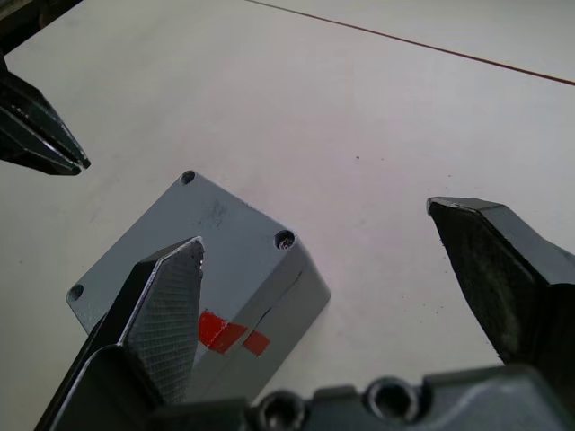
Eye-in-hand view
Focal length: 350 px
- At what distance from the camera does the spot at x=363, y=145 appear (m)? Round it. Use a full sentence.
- The spot at x=363, y=145 has a depth from the camera of 0.20m.
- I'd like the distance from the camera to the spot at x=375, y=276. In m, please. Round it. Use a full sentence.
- In this image, the depth of the spot at x=375, y=276 is roughly 0.16m.
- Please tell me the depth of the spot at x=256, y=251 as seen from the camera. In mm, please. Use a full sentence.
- In this image, the depth of the spot at x=256, y=251 is roughly 123mm.
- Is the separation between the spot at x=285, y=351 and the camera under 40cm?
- yes
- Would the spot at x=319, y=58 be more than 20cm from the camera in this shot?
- yes
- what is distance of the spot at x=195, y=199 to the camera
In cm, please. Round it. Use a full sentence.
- The distance from the camera to the spot at x=195, y=199 is 14cm.
